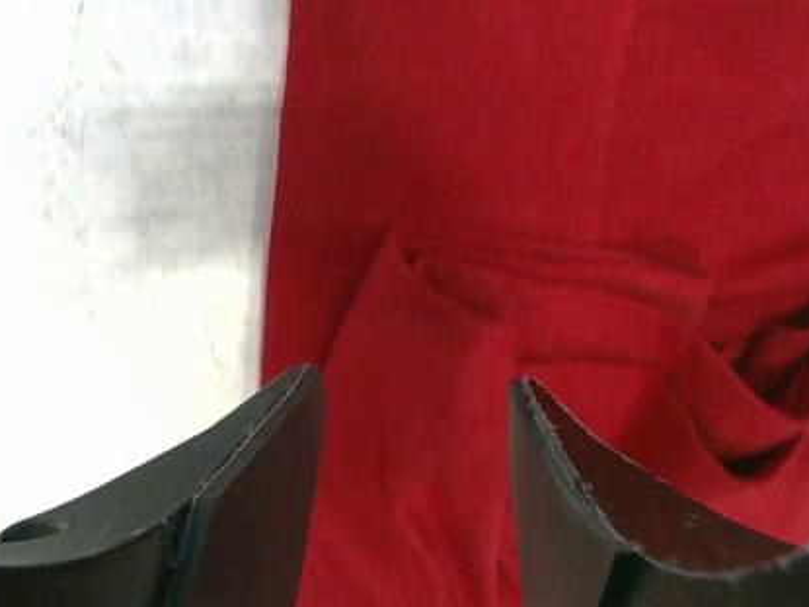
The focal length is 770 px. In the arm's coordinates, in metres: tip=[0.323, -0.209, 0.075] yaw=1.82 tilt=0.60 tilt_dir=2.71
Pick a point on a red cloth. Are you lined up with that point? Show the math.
Red cloth: pixel (648, 100)
Going straight down, the gripper lands at: (337, 287)
Gap right in the image ~ 0.089 m
Gap up in the image ~ 0.041 m
Image right, in the arm's axes = (cos(yaw), sin(yaw)) = (cos(1.82), sin(1.82)) = (-0.247, 0.969)
Image up, in the arm's axes = (-sin(yaw), cos(yaw)) = (-0.969, -0.247)
Move = gap right * image right + gap up * image up = 0.089 * (-0.247, 0.969) + 0.041 * (-0.969, -0.247) = (-0.062, 0.076) m
Goal = tip + move = (0.323, -0.209) + (-0.062, 0.076) = (0.261, -0.133) m
Distance to move = sqrt((-0.062)**2 + 0.076**2) = 0.098 m
Lined up (within 0.02 m)? 0.098 >= 0.02, so no
